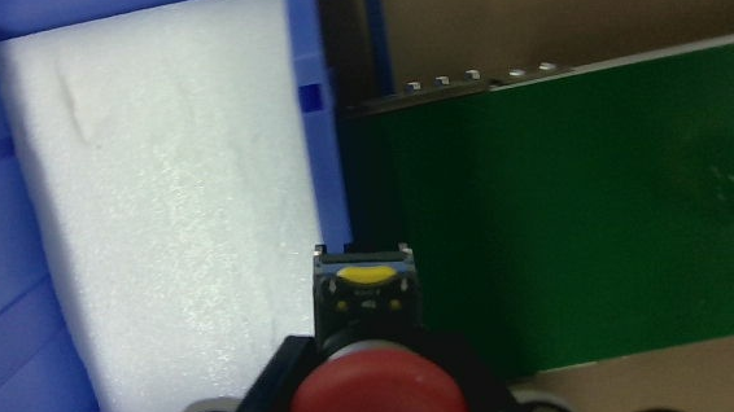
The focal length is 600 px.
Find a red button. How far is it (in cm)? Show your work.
Pixel: (380, 403)
Opposite edges: (292, 403), (464, 403)
Size in pixels = 464 − 292 = 172 px
Actual size ≈ 3.5 cm
Distance from the camera = focal length × actual size / size in pixels = 600 × 3.5 / 172 = 12.2 cm
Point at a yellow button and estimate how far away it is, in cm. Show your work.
Pixel: (366, 276)
Opposite edges: (337, 275), (394, 275)
Size in pixels = 394 − 337 = 57 px
Actual size ≈ 1.5 cm
Distance from the camera = focal length × actual size / size in pixels = 600 × 1.5 / 57 = 15.8 cm
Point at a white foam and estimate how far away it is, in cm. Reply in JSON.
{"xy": [156, 122], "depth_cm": 33.4}
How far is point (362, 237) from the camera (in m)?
0.299
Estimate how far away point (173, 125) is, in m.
0.333
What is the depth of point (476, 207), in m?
0.296
